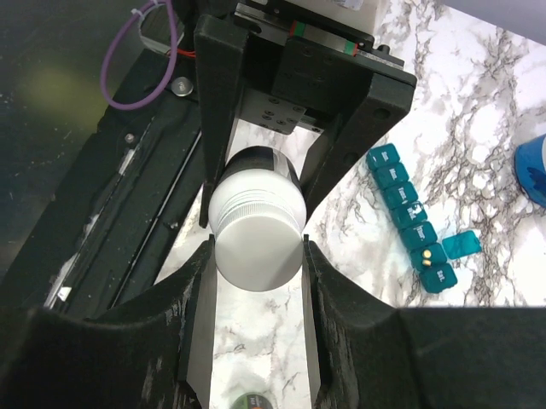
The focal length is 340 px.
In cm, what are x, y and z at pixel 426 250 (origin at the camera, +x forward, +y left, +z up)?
(42.5, -19.2, -5.6)

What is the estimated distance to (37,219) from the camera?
1.316 ft

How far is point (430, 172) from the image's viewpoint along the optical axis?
477mm

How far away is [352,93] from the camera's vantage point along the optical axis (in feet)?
0.53

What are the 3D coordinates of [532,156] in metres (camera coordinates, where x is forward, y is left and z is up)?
(0.460, -0.358, 0.069)

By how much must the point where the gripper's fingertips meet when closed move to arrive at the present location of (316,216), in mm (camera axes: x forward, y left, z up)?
(293, -60, 7)

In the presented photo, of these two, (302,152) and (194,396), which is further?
(302,152)

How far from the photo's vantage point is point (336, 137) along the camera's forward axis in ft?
0.56

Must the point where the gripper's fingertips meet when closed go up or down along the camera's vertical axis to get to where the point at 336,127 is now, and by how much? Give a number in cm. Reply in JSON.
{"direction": "up", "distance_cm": 6.1}

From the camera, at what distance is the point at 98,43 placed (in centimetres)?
47.1

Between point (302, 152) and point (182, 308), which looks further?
point (302, 152)

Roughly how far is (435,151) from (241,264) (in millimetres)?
436

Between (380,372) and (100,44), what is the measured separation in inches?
22.04

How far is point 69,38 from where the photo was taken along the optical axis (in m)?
0.47

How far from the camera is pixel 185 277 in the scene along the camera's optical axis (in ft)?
0.33

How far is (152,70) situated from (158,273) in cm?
28.2

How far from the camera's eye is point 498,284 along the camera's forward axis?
44.4 cm

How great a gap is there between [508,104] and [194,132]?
485 millimetres

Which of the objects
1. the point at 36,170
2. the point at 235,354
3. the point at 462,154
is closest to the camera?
the point at 235,354

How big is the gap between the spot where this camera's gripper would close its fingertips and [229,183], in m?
0.04

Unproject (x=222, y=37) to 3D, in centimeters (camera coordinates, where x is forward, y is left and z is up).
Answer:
(13.4, 2.1, 6.8)

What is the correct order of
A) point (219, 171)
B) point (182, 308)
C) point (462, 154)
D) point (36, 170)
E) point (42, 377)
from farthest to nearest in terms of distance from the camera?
point (462, 154) > point (36, 170) > point (219, 171) > point (182, 308) > point (42, 377)

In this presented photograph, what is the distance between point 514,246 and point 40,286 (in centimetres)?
61.0

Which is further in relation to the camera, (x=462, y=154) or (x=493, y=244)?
(x=462, y=154)

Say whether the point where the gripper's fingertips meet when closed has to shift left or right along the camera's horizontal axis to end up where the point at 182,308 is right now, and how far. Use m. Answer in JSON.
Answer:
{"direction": "left", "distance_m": 0.017}

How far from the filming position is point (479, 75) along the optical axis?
0.53 metres

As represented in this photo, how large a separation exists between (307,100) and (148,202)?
1.011 feet
